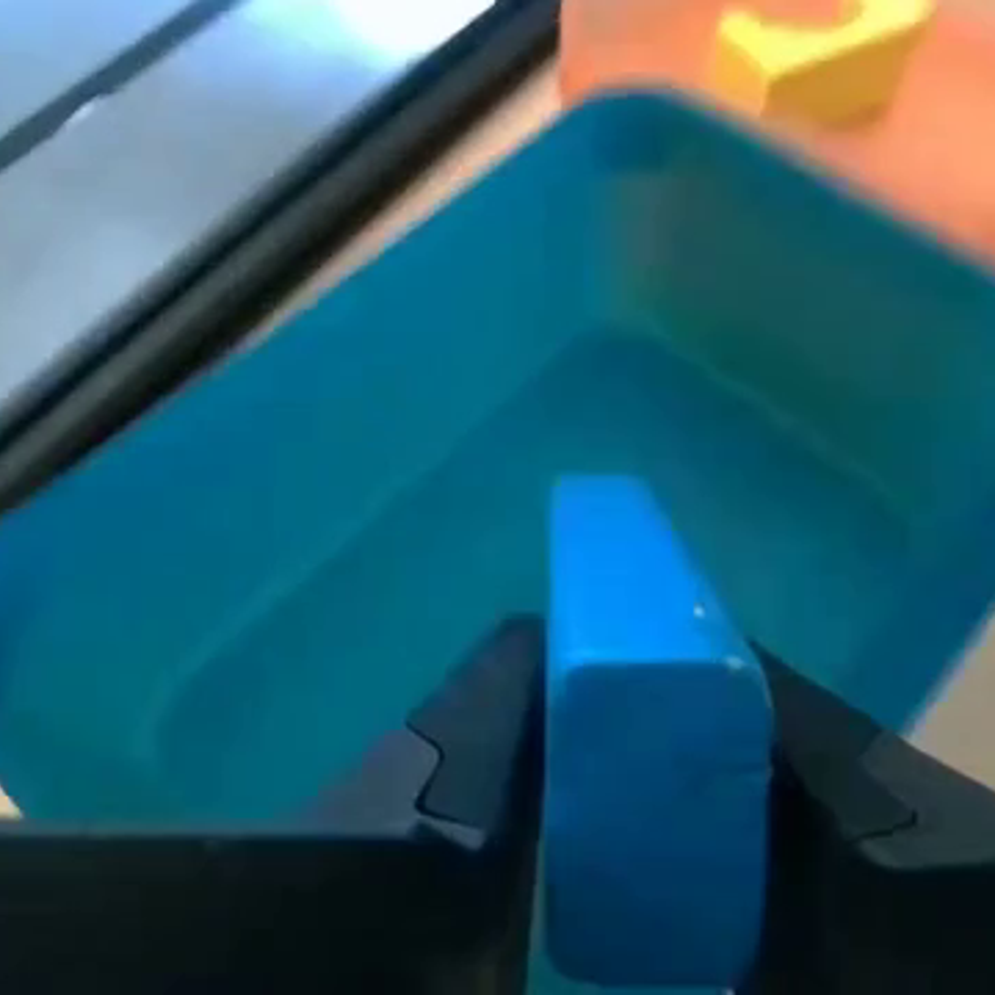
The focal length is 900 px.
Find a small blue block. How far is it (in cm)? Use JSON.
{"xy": [656, 719], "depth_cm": 6.7}
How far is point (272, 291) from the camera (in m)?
0.249
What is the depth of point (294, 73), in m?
1.568
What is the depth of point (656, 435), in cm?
23.1
